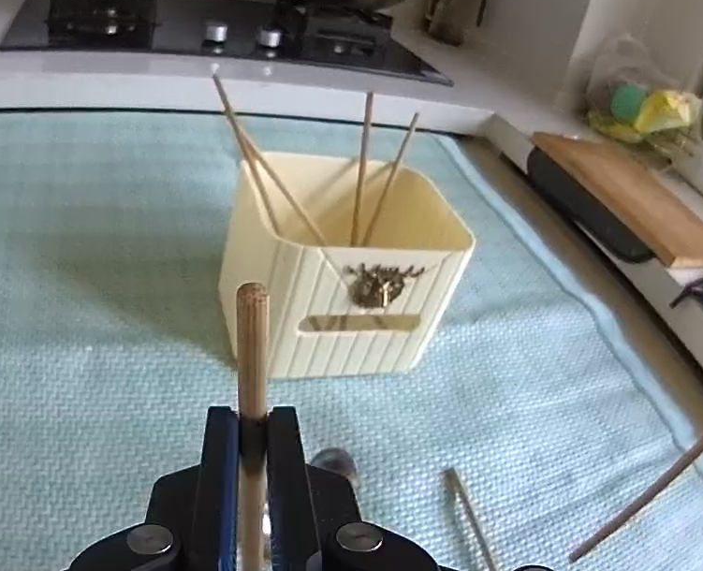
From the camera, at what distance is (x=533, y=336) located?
22.32 inches

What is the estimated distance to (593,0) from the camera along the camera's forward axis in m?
0.96

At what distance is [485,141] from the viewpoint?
96.7cm

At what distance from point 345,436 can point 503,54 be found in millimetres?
1074

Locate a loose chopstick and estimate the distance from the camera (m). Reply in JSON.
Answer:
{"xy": [473, 520], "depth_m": 0.374}

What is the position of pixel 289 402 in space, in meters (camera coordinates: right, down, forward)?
(-0.045, 0.087, 0.423)

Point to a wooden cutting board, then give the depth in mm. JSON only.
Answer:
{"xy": [636, 197], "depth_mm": 760}

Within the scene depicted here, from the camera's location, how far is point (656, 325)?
67.0 cm

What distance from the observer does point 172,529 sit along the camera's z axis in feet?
0.26

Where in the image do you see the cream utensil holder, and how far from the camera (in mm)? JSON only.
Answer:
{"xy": [345, 276], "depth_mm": 382}

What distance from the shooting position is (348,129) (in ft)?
2.70

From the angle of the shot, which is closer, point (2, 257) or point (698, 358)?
point (2, 257)

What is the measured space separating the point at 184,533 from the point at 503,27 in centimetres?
133.1

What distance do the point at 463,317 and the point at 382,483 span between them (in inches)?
8.73

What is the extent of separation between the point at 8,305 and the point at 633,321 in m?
0.67

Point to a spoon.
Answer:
(331, 465)

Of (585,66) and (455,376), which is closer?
(455,376)

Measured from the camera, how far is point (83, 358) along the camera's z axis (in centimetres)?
38.4

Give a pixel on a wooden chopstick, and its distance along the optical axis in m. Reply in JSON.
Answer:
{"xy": [252, 342], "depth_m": 0.136}

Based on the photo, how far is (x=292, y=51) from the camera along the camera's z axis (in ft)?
2.96

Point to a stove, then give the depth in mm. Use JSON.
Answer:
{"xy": [214, 28], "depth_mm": 813}

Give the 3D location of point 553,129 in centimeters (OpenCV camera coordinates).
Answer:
(36.4, -26.8, 95.5)

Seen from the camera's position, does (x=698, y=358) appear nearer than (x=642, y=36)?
Yes
